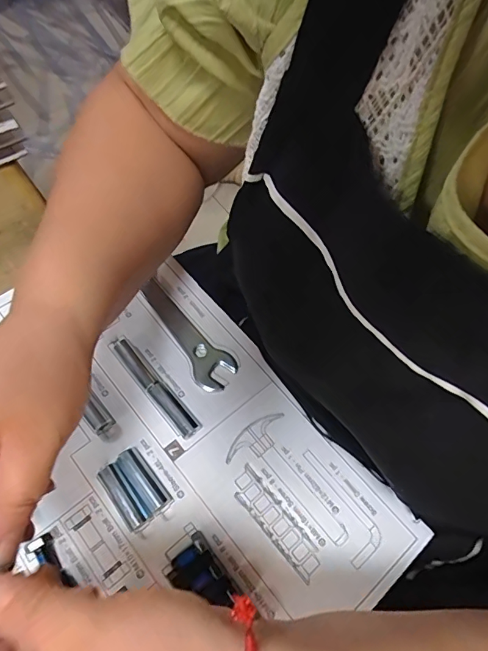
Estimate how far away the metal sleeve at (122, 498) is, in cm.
32.2
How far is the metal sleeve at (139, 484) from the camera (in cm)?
32.9
